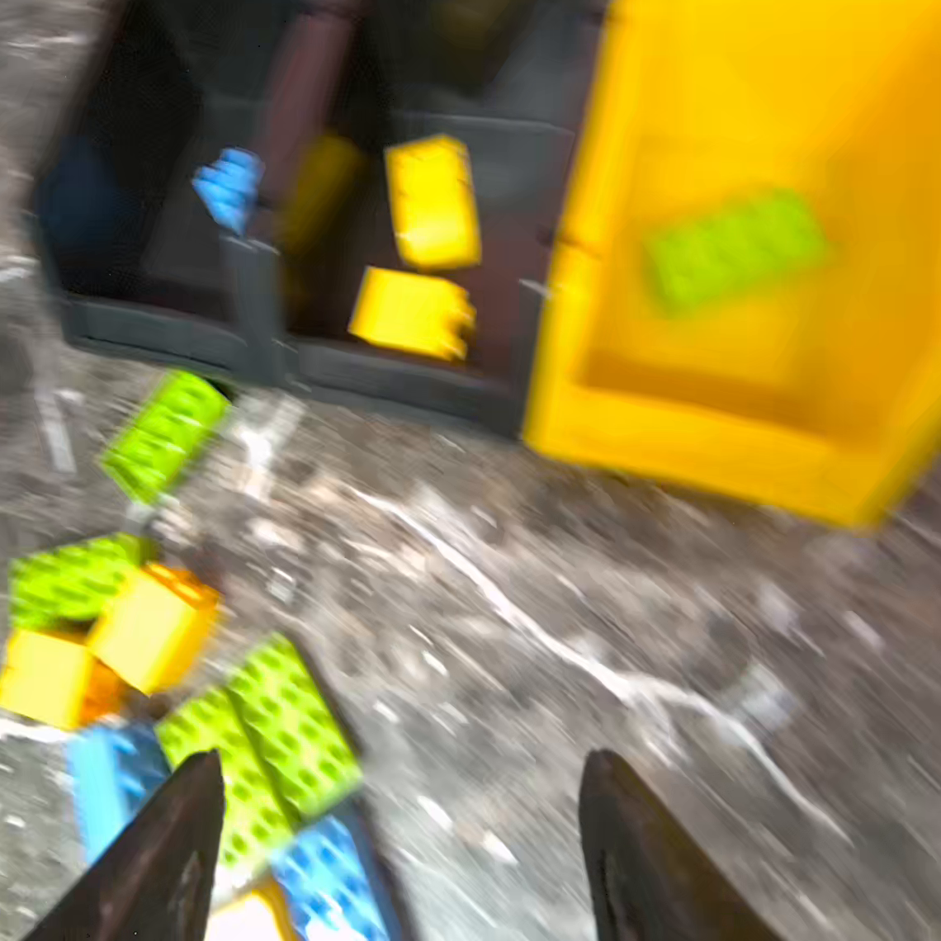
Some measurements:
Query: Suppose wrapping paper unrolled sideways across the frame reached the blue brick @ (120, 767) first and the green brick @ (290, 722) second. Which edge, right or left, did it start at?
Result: left
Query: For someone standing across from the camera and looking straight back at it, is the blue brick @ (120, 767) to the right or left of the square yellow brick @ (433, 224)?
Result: right
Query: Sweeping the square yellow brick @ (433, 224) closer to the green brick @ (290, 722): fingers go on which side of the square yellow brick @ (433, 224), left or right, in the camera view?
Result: right
